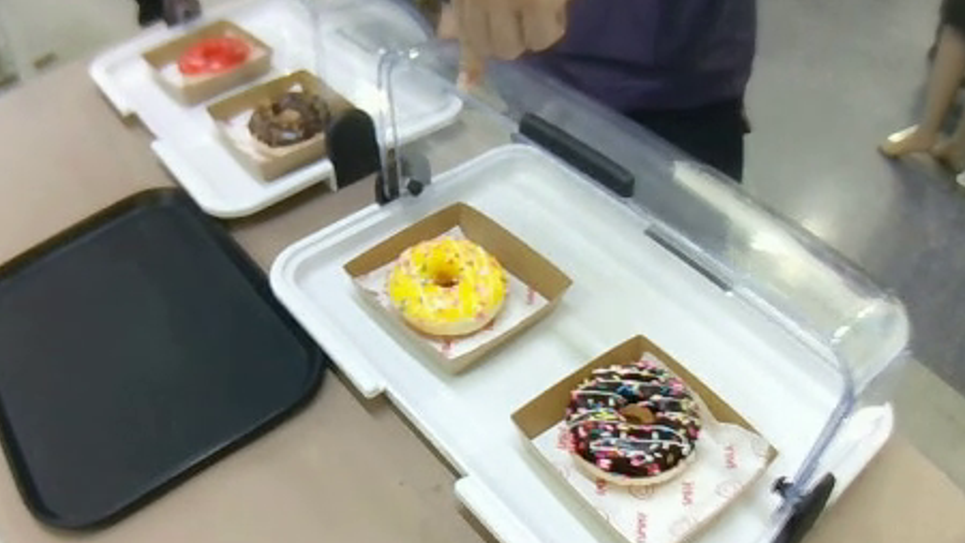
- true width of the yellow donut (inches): 4
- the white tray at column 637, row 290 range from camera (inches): 25
